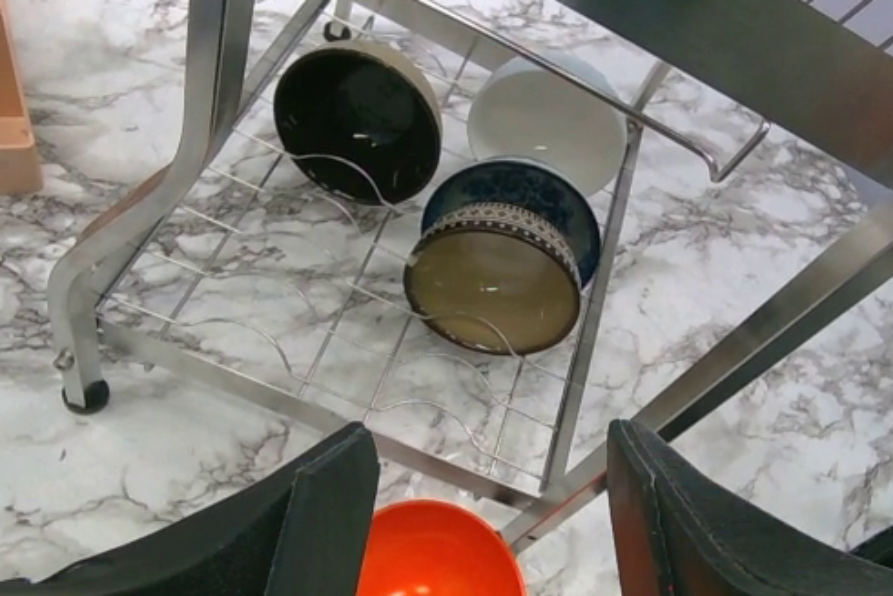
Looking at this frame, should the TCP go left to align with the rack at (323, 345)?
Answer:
yes
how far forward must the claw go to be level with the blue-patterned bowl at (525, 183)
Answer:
27.9cm
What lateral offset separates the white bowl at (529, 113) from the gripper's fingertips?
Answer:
right: 1.3cm
